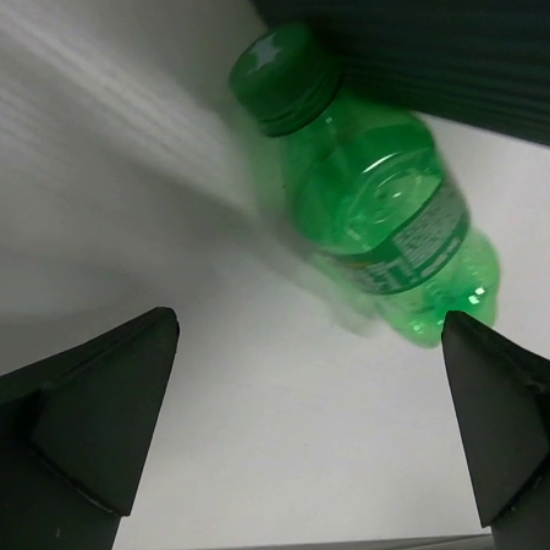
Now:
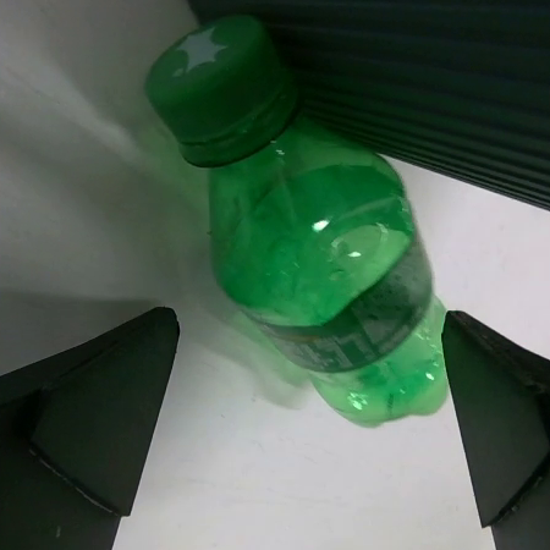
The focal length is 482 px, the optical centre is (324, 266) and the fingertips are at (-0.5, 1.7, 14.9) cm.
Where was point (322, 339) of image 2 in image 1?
[373, 264]
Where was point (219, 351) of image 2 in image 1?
[301, 285]
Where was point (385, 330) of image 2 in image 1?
[424, 257]
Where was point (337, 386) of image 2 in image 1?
[396, 310]
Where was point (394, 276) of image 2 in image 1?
[428, 213]
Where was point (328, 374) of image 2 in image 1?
[384, 296]
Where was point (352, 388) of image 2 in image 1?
[407, 311]
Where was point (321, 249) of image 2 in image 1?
[368, 194]
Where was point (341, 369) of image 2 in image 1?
[393, 291]
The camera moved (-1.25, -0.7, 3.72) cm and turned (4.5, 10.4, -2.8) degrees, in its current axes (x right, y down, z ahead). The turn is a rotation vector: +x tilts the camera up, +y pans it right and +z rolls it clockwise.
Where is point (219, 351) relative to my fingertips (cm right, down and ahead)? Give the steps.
In image 1: (301, 285)
Lens distortion: small
With the camera's turn undone = (301, 285) rotated by (-4.5, -10.4, 2.8) degrees = (209, 321)
Parallax in y = 321 - 351 = -30 px
Pixels from centre = 321 - 266 = 55 px
Depth = (focal length × move down - pixels from centre × move ahead) / parallax = (482 × (-0.7) - 55 × 3.72) / (-30) = (-337.4 - 204.6) / (-30) = -542 / (-30) = 18.1 cm
Right of the camera = (x - centre x) × depth / focal length = (219 - 324) × 18.1 / 482 = -3.9 cm
Down from the camera = (y - centre y) × depth / focal length = (351 - 266) × 18.1 / 482 = 3.2 cm
Offset = (right, down, depth) - fingertips = (-3.9, 3.2, 18.1) - (-0.5, 1.7, 14.9) = (-3.4, 1.5, 3.2) cm
Would the fingertips close on that exact spot? no
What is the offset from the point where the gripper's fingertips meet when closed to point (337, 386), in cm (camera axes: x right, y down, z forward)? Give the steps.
In image 1: (396, 310)
Lens distortion: small
With the camera's turn undone = (396, 310) rotated by (-4.5, -10.4, 2.8) degrees = (305, 349)
Parallax in y = 349 - 386 = -37 px
Pixels from centre = 349 - 266 = 83 px
Depth = (focal length × move down - pixels from centre × move ahead) / parallax = (482 × (-0.7) - 83 × 3.72) / (-37) = (-337.4 - 308.76) / (-37) = -646.16 / (-37) = 17.5 cm
Right of the camera = (x - centre x) × depth / focal length = (337 - 324) × 17.5 / 482 = 0.5 cm
Down from the camera = (y - centre y) × depth / focal length = (386 - 266) × 17.5 / 482 = 4.4 cm
Offset = (right, down, depth) - fingertips = (0.5, 4.4, 17.5) - (-0.5, 1.7, 14.9) = (1.0, 2.7, 2.6) cm
Would the fingertips close on that exact spot? no
